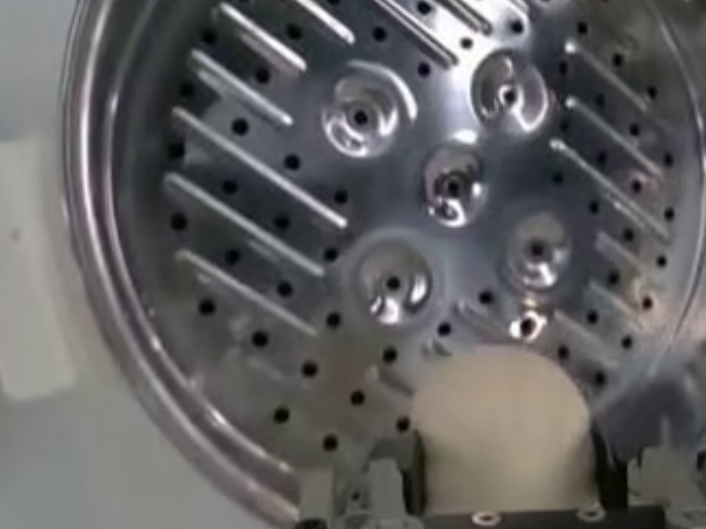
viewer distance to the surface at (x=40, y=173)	249 mm
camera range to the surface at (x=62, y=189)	248 mm
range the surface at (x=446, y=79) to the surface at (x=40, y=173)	170 mm
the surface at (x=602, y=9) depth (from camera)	340 mm
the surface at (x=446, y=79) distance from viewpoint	326 mm
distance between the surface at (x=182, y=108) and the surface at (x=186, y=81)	11 mm
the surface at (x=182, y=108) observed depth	304 mm
